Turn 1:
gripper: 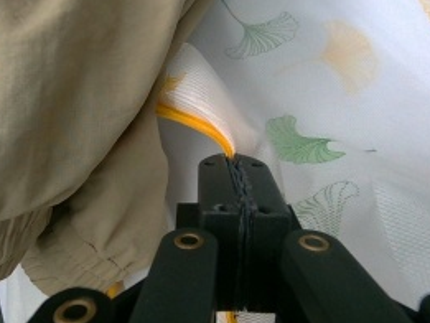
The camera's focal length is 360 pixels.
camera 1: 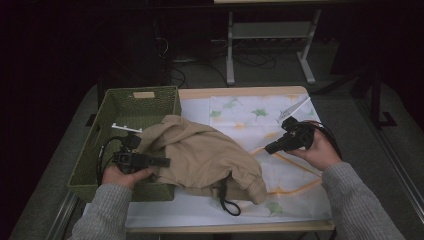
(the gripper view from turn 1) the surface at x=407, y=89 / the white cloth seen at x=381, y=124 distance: 1.0 inches.
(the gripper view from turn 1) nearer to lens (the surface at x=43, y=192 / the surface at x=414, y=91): The surface at x=43, y=192.
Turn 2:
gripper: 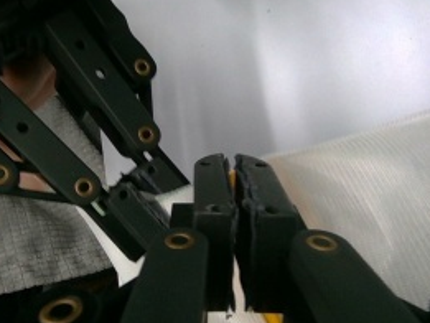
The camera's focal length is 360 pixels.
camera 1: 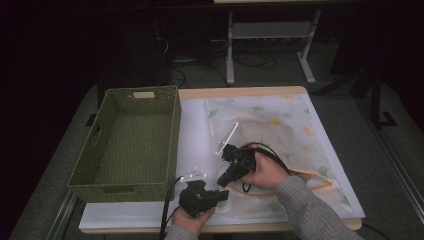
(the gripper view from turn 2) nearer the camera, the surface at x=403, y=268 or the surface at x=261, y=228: The surface at x=261, y=228.
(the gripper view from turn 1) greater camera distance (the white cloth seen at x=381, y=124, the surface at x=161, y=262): The white cloth seen at x=381, y=124.
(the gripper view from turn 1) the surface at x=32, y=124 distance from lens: 4.5 inches.
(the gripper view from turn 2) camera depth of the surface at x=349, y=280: 2.9 inches.
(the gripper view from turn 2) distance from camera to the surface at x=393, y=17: 6.5 inches.
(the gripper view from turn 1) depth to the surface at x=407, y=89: 8.1 inches.
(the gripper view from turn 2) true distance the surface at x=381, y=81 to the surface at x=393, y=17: 1.2 inches.
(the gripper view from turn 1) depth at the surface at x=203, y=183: 3.9 inches.
